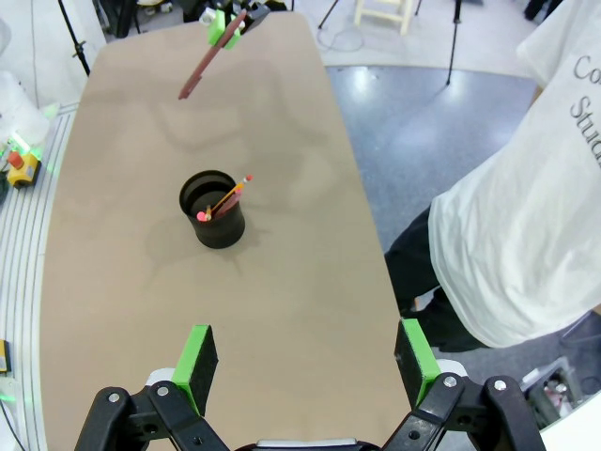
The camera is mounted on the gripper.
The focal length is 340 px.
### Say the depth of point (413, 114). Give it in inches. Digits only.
76.9

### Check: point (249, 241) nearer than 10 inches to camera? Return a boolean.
False

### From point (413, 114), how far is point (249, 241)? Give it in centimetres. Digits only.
178.3

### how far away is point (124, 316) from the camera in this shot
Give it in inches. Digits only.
18.6

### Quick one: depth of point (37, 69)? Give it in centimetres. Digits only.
91.1

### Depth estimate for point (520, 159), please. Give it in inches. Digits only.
15.9

